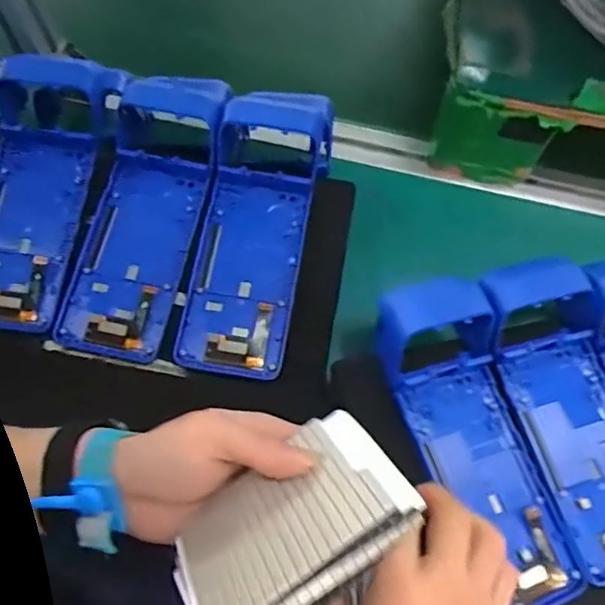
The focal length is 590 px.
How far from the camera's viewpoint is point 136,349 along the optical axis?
1.457 ft

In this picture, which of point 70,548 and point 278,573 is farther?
point 70,548

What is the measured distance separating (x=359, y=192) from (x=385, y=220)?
46 millimetres

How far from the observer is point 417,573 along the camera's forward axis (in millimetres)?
305

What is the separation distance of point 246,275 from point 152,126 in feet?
0.619

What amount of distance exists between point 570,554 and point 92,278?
1.313 feet

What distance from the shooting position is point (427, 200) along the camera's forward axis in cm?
57.8

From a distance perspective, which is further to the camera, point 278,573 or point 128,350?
point 128,350

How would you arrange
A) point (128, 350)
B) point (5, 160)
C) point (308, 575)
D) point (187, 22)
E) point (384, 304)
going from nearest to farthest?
point (308, 575), point (384, 304), point (128, 350), point (5, 160), point (187, 22)

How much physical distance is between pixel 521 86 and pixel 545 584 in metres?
0.367

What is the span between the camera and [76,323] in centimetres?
44.8

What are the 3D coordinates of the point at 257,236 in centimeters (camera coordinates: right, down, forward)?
(-3.7, -5.3, 48.0)

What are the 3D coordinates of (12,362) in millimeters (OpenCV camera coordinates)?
(-220, 45, 450)

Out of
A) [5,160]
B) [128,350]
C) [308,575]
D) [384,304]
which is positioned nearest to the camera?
[308,575]

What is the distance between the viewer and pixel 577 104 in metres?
0.453

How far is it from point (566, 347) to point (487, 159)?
0.592ft

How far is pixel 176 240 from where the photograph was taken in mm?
480

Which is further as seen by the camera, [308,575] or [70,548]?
[70,548]

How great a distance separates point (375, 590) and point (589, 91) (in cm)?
38.0

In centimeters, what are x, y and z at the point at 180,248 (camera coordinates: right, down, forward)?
(-9.8, -4.3, 47.8)

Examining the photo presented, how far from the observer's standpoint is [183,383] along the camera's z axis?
0.443 m

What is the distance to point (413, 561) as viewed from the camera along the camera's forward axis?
30.8 centimetres

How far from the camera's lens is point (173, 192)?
49.2 cm
